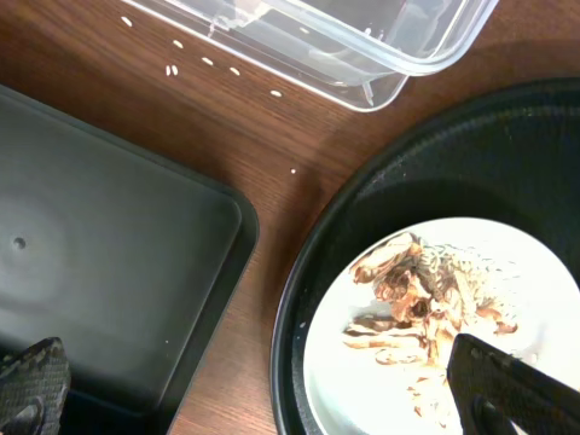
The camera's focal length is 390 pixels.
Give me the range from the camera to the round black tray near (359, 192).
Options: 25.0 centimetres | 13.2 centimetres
25.0 centimetres
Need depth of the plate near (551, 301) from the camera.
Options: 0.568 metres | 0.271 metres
0.271 metres
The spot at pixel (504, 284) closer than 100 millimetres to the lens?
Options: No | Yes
No
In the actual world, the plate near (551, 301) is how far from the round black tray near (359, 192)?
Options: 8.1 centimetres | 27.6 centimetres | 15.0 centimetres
15.0 centimetres
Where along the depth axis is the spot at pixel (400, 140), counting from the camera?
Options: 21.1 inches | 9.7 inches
9.7 inches
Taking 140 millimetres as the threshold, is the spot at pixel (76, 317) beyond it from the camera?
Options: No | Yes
Yes
